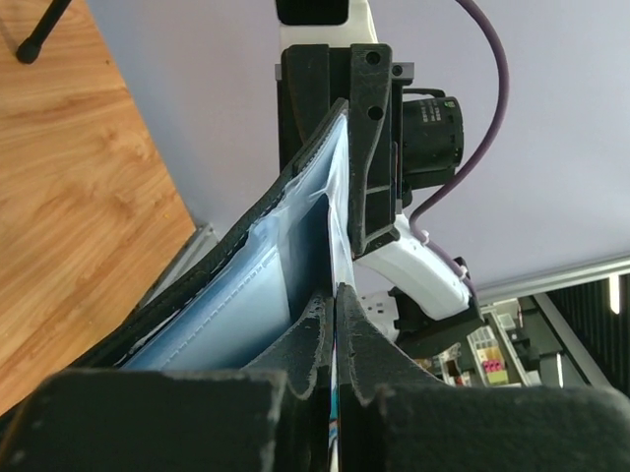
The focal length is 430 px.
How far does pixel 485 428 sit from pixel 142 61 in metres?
0.803

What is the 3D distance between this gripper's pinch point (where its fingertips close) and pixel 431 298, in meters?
0.359

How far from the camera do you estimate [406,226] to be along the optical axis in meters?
0.428

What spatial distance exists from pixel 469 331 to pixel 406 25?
0.473 meters

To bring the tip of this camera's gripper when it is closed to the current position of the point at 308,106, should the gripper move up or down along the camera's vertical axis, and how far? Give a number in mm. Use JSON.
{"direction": "up", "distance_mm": 85}

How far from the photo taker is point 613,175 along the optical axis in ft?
2.387

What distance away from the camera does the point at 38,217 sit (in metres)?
0.463

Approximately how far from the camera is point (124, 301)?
1.833 feet

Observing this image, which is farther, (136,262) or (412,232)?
(136,262)

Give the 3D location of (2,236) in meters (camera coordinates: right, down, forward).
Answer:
(-0.296, 0.001, 0.418)

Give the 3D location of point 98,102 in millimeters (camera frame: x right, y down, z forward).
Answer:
(-301, -187, 611)

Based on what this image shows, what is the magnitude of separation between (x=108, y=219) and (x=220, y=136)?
270 mm

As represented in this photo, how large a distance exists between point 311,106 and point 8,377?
0.372m

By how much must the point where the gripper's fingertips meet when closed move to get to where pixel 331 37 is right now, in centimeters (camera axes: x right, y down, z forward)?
(0.2, -13.2, 9.4)

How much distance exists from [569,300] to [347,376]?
5.404 meters

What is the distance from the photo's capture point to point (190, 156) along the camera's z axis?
0.785 metres

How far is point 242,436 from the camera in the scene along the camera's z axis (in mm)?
31

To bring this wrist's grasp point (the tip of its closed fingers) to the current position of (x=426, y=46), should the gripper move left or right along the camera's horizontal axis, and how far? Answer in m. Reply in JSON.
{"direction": "right", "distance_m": 0.171}

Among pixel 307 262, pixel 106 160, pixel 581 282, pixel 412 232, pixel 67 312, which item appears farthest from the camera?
pixel 581 282

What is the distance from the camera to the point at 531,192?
756mm

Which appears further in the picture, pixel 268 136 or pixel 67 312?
pixel 268 136

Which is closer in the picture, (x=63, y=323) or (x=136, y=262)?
(x=63, y=323)

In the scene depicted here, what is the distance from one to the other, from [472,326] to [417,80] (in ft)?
1.358

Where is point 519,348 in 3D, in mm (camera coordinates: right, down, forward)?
(2295, 1266, 4618)

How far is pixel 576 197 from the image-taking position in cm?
75.2

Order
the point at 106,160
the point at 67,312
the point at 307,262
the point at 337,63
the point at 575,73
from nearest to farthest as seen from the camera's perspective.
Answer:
the point at 307,262, the point at 337,63, the point at 67,312, the point at 106,160, the point at 575,73

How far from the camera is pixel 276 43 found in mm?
687
